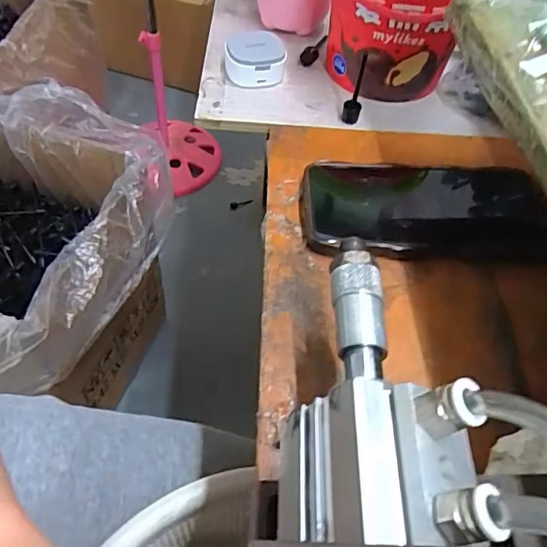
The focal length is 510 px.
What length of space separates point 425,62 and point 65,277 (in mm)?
467

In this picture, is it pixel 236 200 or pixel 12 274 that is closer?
pixel 12 274

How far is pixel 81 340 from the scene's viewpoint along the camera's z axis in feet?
2.263

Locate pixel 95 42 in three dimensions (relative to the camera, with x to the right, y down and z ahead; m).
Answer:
(-0.440, -0.570, 1.182)

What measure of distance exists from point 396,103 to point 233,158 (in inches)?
39.89

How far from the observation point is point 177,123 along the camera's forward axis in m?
1.447

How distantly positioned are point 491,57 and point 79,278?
51.9cm

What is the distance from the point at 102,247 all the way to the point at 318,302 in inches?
16.22

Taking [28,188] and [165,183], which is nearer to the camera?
[165,183]

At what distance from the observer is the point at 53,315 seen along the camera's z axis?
1.897ft

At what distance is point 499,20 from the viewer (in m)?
0.274

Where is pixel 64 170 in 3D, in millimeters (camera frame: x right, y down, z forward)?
(-345, -169, 811)

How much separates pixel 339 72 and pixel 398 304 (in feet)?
0.765

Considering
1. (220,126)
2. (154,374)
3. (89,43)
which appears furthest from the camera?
(89,43)

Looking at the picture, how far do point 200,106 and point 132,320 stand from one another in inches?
22.65

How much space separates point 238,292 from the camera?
1118 mm

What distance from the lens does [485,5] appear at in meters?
0.283

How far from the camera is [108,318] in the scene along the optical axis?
747 millimetres

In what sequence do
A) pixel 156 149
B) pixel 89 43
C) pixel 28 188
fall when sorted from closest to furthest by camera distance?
pixel 156 149
pixel 28 188
pixel 89 43

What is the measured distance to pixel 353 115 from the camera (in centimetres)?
41.8

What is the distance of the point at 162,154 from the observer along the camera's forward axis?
75.4cm

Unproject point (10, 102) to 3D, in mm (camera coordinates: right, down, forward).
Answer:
(-413, -268, 753)

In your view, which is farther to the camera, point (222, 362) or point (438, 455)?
point (222, 362)
